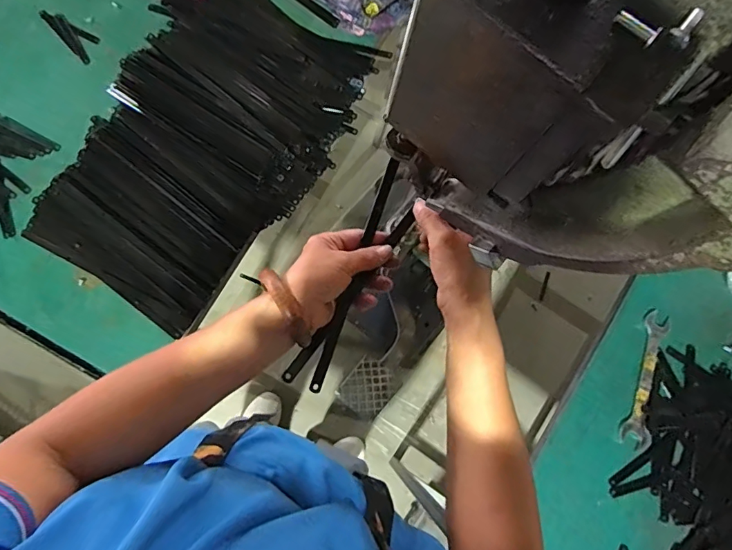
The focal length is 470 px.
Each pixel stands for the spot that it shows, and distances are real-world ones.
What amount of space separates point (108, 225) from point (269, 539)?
60.5cm

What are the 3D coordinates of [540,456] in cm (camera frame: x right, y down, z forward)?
(25.0, 26.2, 68.1)

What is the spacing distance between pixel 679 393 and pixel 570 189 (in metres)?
0.564

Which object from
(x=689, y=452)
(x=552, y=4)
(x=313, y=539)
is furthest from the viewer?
(x=689, y=452)

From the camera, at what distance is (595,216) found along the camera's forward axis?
27.4 centimetres

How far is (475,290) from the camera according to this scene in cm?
41.1

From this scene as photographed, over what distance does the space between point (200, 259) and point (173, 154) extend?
180 mm

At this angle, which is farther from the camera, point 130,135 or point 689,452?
point 130,135

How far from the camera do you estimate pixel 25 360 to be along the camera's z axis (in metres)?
1.450

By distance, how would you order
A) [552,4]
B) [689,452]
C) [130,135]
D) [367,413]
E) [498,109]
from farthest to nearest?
1. [367,413]
2. [130,135]
3. [689,452]
4. [498,109]
5. [552,4]

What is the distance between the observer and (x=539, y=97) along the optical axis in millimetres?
204

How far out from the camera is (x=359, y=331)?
4.807 ft

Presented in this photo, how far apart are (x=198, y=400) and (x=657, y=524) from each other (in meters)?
0.650

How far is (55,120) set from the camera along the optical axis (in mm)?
757

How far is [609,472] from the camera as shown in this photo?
67.2 cm

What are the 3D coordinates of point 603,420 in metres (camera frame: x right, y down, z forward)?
(0.343, 0.210, 0.685)

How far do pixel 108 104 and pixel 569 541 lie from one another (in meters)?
0.969

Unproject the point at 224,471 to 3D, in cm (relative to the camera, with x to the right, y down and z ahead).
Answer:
(-11.3, 15.7, 37.2)

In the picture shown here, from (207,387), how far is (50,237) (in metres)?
0.522

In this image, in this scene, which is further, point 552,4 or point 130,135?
point 130,135

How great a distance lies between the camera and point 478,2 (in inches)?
7.37

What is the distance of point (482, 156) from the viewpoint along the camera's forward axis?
0.873 ft

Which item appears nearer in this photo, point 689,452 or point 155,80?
point 689,452
